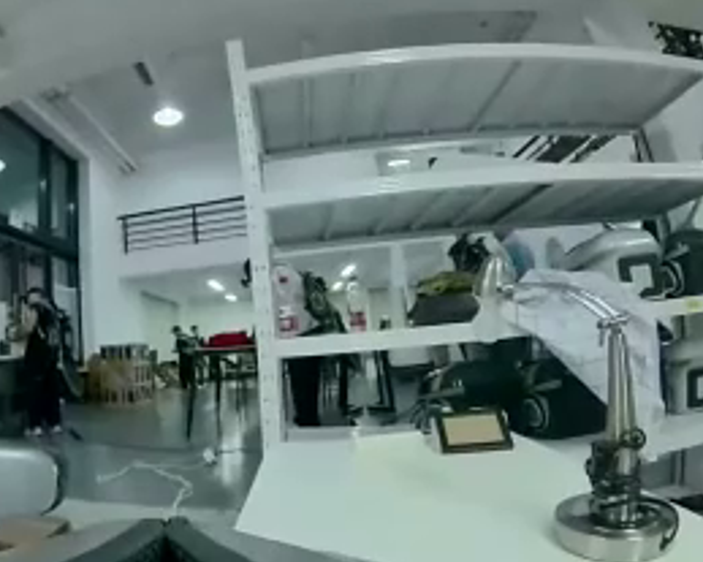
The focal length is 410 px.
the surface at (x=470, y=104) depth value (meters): 1.6
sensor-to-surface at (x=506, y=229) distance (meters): 1.8
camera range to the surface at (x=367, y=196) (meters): 1.2
